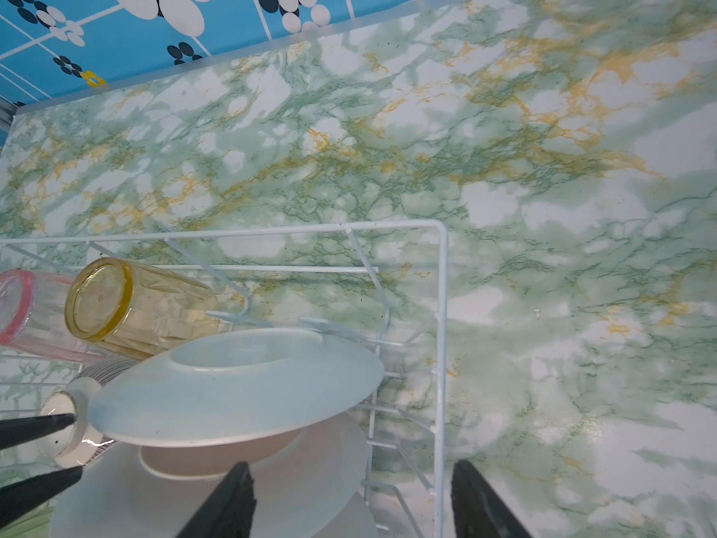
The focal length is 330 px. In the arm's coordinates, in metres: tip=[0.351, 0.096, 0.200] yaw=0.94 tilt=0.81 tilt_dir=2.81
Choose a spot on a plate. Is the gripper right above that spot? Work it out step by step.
Plate: pixel (245, 385)
Where the gripper would land: (417, 426)
Gap right in the picture ~ -0.069 m
Gap up in the picture ~ 0.026 m
Picture right, in the arm's axes = (cos(yaw), sin(yaw)) = (cos(0.94), sin(0.94)) = (0.590, 0.808)
Picture up, in the arm's axes = (-sin(yaw), cos(yaw)) = (-0.808, 0.590)
Move = gap right * picture right + gap up * picture up = -0.069 * (0.590, 0.808) + 0.026 * (-0.808, 0.590) = (-0.062, -0.040) m
Target = tip + move = (0.351, 0.096) + (-0.062, -0.040) = (0.289, 0.056) m
Length of the move = sqrt((-0.062)**2 + (-0.040)**2) = 0.074 m
Lined up (within 0.02 m)? 0.074 >= 0.02, so no
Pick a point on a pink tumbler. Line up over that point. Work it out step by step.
Pink tumbler: pixel (20, 322)
Where the gripper would land: (417, 426)
Gap right in the picture ~ -0.319 m
Gap up in the picture ~ 0.079 m
Picture right, in the arm's axes = (cos(yaw), sin(yaw)) = (cos(0.94), sin(0.94)) = (0.590, 0.808)
Picture up, in the arm's axes = (-sin(yaw), cos(yaw)) = (-0.808, 0.590)
Move = gap right * picture right + gap up * picture up = -0.319 * (0.590, 0.808) + 0.079 * (-0.808, 0.590) = (-0.252, -0.211) m
Target = tip + move = (0.351, 0.096) + (-0.252, -0.211) = (0.099, -0.115) m
Length of the move = sqrt((-0.252)**2 + (-0.211)**2) = 0.329 m
Lined up before the move (within 0.02 m)? 0.329 >= 0.02, so no
